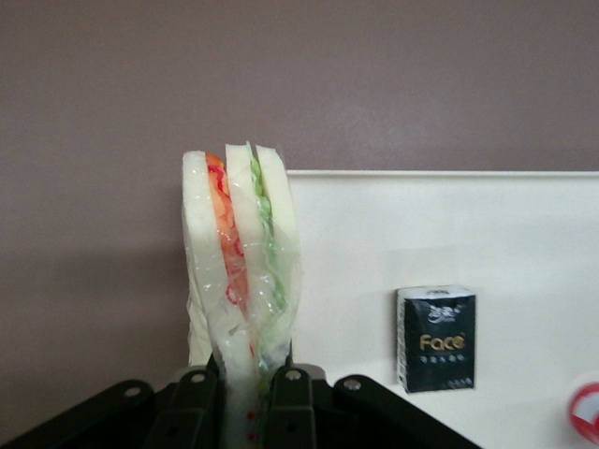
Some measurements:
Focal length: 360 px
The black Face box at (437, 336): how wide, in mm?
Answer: 57
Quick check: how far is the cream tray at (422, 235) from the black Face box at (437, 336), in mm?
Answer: 77
